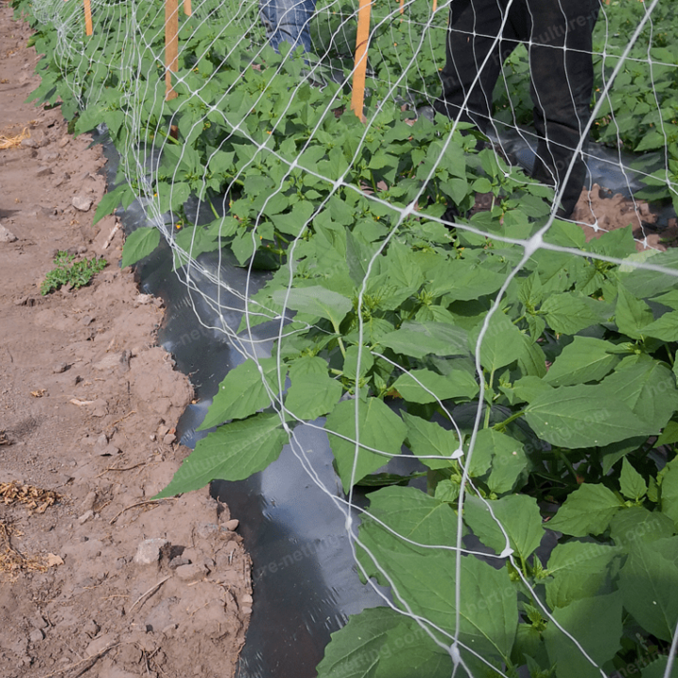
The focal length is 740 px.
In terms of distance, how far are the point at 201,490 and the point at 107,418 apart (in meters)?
0.68

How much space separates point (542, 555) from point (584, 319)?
0.50 meters

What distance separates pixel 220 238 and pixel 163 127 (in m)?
1.05

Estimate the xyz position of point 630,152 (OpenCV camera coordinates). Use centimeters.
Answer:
(197, -125, 514)

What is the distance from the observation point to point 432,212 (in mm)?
2809

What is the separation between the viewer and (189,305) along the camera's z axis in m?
2.92

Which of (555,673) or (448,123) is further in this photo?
(448,123)

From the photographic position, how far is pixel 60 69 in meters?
5.75

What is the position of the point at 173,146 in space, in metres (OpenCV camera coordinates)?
(-0.69, -0.79, 3.07)

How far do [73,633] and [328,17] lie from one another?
6.53 metres

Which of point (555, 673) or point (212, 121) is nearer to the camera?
point (555, 673)

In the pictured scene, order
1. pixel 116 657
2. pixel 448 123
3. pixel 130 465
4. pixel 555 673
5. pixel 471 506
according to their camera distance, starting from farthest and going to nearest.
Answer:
pixel 448 123 → pixel 130 465 → pixel 116 657 → pixel 471 506 → pixel 555 673

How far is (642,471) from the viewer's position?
4.68 ft

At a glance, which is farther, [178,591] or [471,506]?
[178,591]

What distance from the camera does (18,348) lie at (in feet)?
10.2

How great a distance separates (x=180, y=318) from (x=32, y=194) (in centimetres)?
264

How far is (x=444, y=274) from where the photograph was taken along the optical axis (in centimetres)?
163

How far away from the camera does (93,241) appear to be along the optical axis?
13.4 ft

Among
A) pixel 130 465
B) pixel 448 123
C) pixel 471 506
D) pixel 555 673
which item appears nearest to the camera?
pixel 555 673

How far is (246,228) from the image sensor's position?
2.65m

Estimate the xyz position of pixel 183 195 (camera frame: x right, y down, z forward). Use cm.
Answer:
(-61, -56, 288)

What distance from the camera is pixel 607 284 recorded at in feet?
5.22

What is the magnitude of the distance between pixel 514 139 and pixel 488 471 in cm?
406
